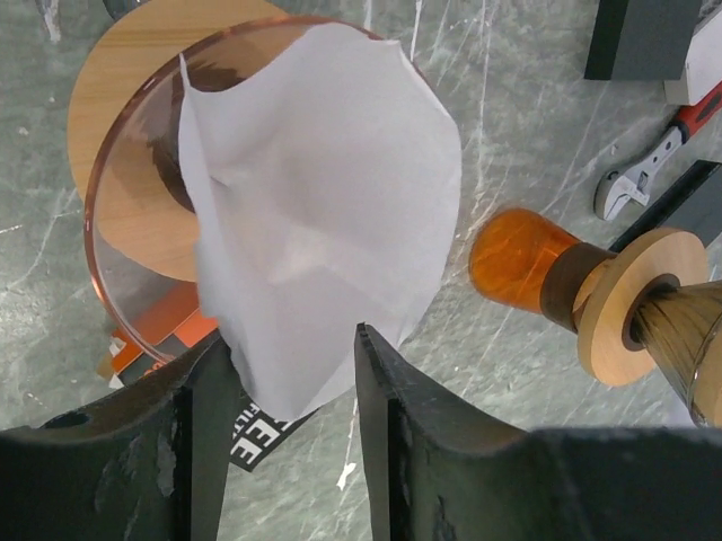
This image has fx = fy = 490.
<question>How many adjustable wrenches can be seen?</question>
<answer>Just one</answer>
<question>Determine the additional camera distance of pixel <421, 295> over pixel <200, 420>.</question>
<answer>About 8.5cm.</answer>
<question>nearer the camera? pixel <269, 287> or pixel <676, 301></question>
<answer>Pretty sure it's pixel <269, 287>.</answer>
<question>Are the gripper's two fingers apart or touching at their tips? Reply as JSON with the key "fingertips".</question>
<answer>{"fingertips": "apart"}</answer>
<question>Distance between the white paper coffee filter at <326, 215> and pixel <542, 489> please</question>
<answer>Roughly 12.2cm.</answer>
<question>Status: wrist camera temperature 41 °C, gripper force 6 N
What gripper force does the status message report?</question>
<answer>The gripper force is reported as 6 N.</answer>
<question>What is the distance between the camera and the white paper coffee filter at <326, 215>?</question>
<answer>Its depth is about 14.9cm.</answer>
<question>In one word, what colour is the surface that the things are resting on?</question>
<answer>Grey</answer>
